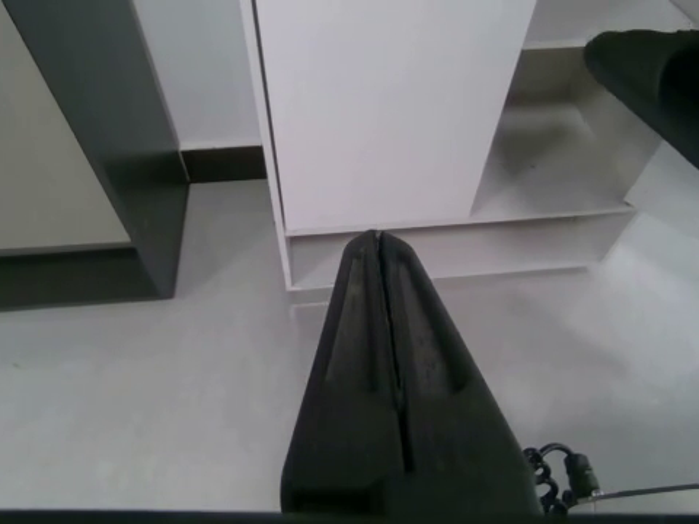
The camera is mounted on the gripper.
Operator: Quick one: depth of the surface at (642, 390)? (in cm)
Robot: 68.4 cm.
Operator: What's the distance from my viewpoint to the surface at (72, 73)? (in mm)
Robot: 483 mm.
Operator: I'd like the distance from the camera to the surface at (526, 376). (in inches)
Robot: 27.3 in.
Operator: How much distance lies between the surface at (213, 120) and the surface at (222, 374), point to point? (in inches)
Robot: 17.5 in.
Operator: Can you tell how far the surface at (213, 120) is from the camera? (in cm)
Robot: 83.5 cm.
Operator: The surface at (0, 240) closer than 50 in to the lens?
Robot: Yes.
